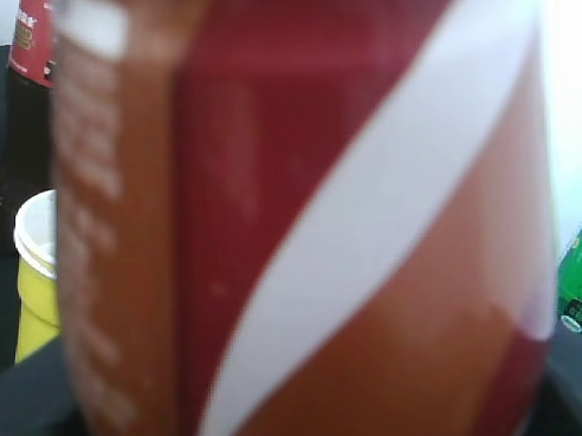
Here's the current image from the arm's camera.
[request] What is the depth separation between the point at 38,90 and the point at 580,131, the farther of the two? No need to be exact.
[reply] about 3 inches
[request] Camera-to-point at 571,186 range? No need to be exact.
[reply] about 16 inches
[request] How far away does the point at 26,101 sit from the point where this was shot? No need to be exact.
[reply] about 12 inches
